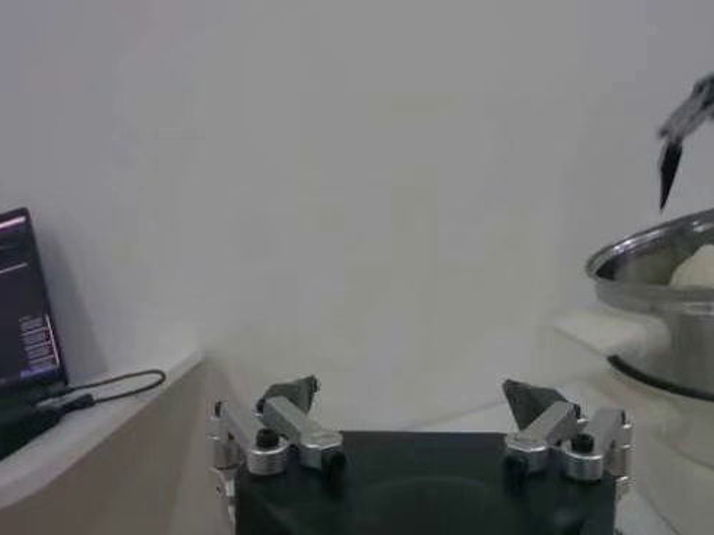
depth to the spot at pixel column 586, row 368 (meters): 0.659
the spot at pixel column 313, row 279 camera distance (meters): 0.695
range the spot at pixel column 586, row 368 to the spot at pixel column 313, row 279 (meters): 0.412
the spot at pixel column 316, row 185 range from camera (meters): 0.678
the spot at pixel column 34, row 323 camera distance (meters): 0.704
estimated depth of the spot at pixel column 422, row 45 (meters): 0.635
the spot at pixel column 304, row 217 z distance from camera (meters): 0.686
